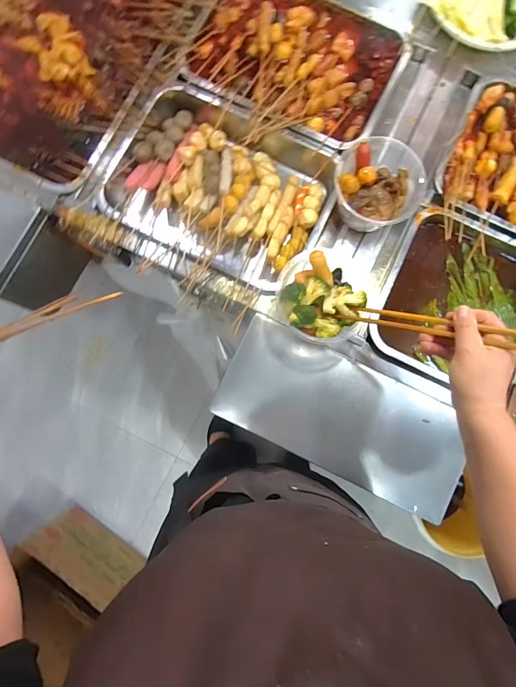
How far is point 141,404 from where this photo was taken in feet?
4.745

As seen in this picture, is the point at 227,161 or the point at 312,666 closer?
the point at 312,666

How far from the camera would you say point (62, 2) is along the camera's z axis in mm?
762

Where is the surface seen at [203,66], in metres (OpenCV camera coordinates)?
(-0.103, -0.524, 0.715)

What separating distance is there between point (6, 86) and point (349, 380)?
84.8 centimetres

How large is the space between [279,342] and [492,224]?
0.439 metres

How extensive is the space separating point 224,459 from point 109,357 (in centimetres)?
66.4

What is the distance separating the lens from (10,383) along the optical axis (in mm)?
1469

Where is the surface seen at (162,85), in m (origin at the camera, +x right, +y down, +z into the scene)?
(-0.179, -0.484, 0.710)

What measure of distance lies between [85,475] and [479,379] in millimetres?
1445

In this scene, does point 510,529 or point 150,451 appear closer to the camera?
point 510,529

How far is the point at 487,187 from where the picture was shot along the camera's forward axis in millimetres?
669

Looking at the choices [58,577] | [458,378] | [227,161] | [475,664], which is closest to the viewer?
[475,664]

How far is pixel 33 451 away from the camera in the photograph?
56.95 inches

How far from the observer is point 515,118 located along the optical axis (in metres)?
0.715

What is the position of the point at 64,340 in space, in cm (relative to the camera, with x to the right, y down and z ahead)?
(-76.3, -0.7, 147.4)

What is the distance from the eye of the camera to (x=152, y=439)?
1.431m

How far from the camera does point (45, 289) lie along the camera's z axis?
2.488ft

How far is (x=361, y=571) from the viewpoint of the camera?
26.4 centimetres

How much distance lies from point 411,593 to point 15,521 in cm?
157.7

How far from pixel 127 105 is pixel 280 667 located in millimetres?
842

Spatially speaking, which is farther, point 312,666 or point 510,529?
point 510,529

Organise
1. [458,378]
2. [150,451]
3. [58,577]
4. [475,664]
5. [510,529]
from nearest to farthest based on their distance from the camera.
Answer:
1. [475,664]
2. [510,529]
3. [458,378]
4. [58,577]
5. [150,451]
